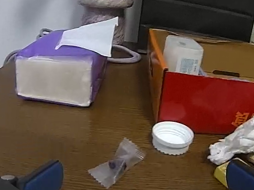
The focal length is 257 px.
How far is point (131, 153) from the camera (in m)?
0.239
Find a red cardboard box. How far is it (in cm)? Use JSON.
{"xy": [232, 105], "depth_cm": 26.6}
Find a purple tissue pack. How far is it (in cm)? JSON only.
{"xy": [59, 73], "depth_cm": 28.5}
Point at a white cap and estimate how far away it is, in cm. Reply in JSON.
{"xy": [173, 137], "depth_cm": 24.4}
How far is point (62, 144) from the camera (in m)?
0.237
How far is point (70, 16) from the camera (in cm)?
64.1
